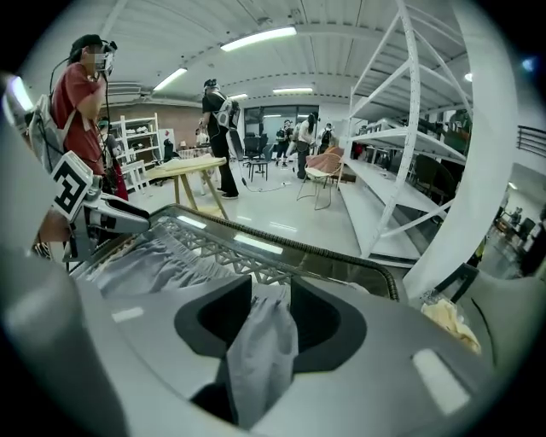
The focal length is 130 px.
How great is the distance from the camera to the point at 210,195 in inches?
83.73

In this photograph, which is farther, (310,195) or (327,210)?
(310,195)

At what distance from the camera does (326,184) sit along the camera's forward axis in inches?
107.94

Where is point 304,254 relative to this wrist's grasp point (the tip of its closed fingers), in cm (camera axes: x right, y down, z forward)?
(6.4, 2.4, 12.3)

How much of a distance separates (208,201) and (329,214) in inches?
72.62

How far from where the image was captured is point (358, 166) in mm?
1494

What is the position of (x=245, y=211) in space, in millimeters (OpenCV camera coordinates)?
(-370, -27, 1681)

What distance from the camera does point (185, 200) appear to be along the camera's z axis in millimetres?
1980

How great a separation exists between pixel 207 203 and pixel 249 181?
47.30 inches

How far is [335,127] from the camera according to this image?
4.017 meters

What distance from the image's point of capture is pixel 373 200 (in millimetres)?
1709

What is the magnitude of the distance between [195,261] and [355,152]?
5738 mm

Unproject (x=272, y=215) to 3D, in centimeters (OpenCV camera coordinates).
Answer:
(-0.9, 2.8, 160.0)

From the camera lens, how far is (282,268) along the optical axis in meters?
0.214

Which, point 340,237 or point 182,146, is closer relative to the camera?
point 340,237

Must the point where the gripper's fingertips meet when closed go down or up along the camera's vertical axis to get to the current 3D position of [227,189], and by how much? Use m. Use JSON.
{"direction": "up", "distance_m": 0.429}

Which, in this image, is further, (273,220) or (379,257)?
(273,220)

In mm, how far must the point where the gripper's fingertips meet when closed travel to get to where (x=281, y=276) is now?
112

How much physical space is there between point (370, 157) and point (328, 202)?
347.6 cm

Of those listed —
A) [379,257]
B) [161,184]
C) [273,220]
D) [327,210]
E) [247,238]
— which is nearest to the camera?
[247,238]

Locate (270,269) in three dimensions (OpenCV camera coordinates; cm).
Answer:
(-0.4, 9.8, 21.5)

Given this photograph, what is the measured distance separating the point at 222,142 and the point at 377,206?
2.351 m

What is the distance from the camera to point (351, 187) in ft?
7.259

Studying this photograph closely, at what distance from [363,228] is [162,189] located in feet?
12.979

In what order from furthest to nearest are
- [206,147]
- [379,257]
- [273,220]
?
[206,147] → [273,220] → [379,257]

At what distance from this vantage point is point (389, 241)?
3.003 ft

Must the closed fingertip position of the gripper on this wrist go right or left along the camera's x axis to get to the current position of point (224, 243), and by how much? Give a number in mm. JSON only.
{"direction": "left", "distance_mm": 96}
